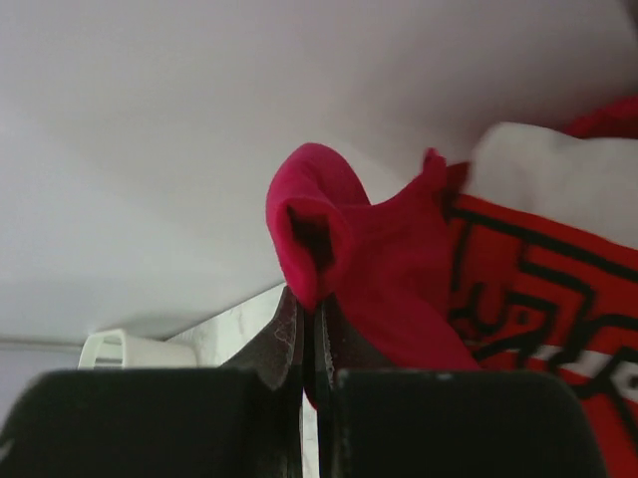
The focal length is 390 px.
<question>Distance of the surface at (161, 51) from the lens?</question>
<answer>9.6 in</answer>
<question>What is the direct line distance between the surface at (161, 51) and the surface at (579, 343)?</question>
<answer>12.0 in</answer>
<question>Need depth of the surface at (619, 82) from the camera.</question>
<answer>11.5 in</answer>
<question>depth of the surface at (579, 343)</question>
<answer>8.6 in</answer>
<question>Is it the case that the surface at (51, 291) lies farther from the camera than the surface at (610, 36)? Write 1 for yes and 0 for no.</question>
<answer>1</answer>
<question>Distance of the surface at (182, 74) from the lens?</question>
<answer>10.3 in</answer>
